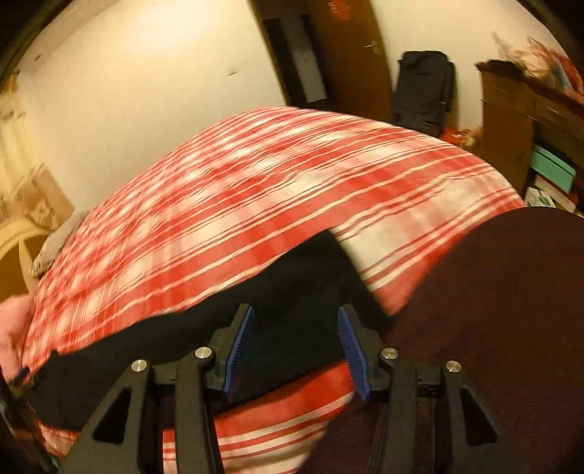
How far into the scene is pixel [365, 96], counting from the camera?
202.1cm
Which sits in front relative to the camera, pixel [303, 250] or the pants seen at [292, 310]?
the pants seen at [292, 310]
Check whether the distance from the camera to pixel [306, 401] is below 40cm. (Y/N)
Y
Depth-wise, which is further back, pixel [277, 323] or pixel [275, 154]?
pixel [275, 154]
How much distance separates the camera from pixel [444, 238]?
20.5cm
